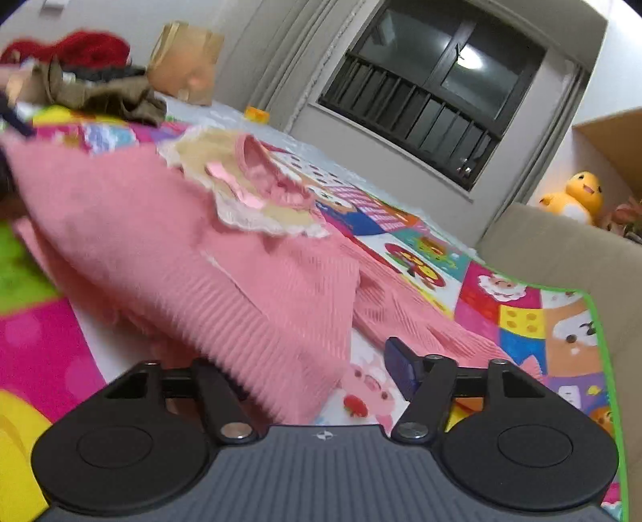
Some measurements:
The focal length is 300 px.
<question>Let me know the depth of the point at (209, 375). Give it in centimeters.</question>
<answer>Around 8.0cm</answer>
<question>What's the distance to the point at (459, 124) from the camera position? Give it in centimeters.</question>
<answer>Around 194.4cm</answer>
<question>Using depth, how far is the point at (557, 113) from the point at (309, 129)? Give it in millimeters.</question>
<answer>Around 1967mm</answer>
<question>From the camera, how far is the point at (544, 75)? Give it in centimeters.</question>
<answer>Around 145.0cm</answer>
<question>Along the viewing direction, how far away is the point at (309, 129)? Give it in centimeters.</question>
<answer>Around 217.7cm</answer>
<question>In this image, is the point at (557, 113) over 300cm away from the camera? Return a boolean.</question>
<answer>False</answer>
